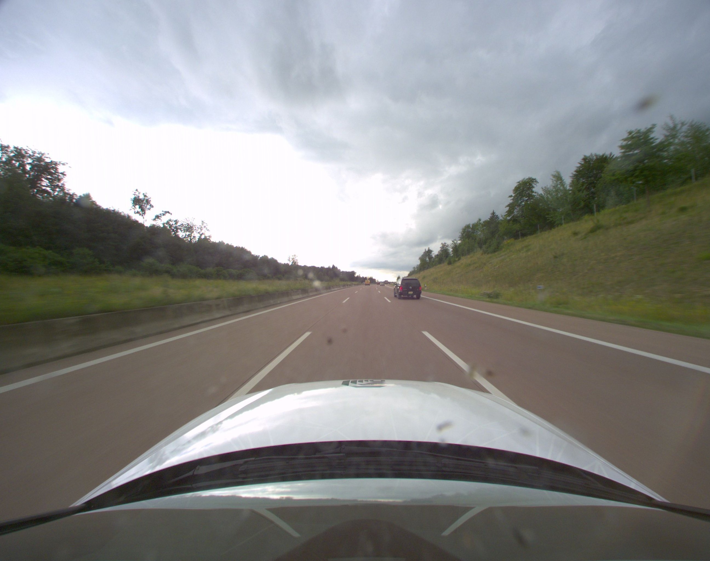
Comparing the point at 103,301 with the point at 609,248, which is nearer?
the point at 103,301

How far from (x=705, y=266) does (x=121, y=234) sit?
6602 centimetres

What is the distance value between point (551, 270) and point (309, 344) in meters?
24.6

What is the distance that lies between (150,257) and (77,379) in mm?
58632

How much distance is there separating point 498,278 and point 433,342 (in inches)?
1106

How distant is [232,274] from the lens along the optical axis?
68.1 m

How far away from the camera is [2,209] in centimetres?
2998

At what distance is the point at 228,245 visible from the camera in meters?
79.4

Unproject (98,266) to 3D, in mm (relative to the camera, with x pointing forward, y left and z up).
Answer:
(36471, 35935, 1609)

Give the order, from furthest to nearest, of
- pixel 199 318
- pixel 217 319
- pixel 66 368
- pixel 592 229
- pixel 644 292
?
pixel 592 229, pixel 644 292, pixel 217 319, pixel 199 318, pixel 66 368

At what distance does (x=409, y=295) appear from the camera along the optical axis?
21.0 meters

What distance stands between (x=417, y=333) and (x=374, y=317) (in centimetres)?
367

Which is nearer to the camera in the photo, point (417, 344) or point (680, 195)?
point (417, 344)

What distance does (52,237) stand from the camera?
3576 cm

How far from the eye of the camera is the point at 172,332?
836 centimetres

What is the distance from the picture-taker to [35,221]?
3345 centimetres

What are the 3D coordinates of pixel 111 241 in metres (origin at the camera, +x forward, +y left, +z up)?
(43.95, 41.04, 6.17)

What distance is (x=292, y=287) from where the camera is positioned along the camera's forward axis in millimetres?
24193

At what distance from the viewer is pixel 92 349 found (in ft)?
20.1

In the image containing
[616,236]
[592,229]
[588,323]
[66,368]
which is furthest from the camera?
[592,229]

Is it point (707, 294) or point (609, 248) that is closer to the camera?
point (707, 294)

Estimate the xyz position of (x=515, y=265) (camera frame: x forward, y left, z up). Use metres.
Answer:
(32.17, -18.77, 1.61)

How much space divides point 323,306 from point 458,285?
2858 centimetres
